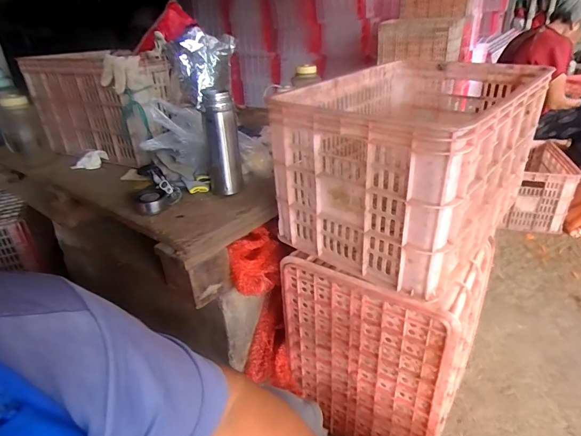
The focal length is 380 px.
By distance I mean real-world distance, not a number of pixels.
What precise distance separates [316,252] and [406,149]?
0.924 ft

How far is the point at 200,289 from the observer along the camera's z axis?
716 mm

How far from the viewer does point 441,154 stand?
0.474 meters

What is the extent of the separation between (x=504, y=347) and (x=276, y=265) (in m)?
0.788

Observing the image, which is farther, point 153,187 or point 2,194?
point 2,194

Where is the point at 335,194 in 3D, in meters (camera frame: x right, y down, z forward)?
(0.075, -0.038, 0.621)

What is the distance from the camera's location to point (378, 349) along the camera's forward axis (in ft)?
2.305

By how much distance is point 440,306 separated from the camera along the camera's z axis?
1.937 feet

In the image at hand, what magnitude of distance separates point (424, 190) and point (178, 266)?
44.4 cm

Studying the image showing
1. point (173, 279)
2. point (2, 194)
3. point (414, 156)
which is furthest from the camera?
point (2, 194)

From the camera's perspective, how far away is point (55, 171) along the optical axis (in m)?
1.021

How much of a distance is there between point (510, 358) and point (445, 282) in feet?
2.209

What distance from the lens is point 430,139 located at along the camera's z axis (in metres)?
0.469

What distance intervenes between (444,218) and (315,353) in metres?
0.443

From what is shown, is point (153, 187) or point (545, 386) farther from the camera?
point (545, 386)

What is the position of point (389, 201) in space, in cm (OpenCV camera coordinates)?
(14.6, -2.4, 55.4)

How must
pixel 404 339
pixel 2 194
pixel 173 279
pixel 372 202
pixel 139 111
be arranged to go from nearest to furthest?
1. pixel 372 202
2. pixel 404 339
3. pixel 173 279
4. pixel 139 111
5. pixel 2 194

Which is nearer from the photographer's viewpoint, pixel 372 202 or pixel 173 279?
pixel 372 202

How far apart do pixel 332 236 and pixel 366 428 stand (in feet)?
1.550

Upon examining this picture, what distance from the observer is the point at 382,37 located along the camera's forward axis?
7.889ft

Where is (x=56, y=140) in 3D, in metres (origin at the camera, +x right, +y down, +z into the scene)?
(-0.727, -0.239, 1.165)

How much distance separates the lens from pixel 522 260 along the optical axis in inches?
59.15

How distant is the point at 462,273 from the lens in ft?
2.167
